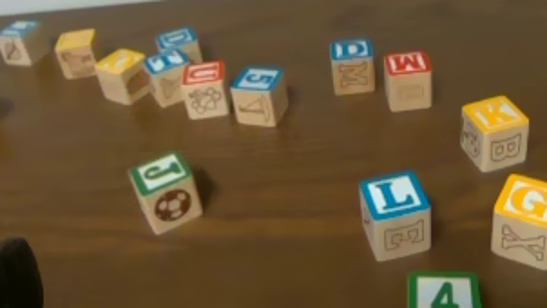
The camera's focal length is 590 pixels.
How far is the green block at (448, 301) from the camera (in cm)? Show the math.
Actual size ≈ 3.0 cm
Edges: (408, 301), (480, 301)
Size in the image = 480 - 408 = 72 px
Depth = focal length * actual size / size in the image = 590 * 3.0 / 72 = 24.6 cm
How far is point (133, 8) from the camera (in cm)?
61.9
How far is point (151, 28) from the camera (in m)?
0.575
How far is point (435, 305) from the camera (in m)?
0.246
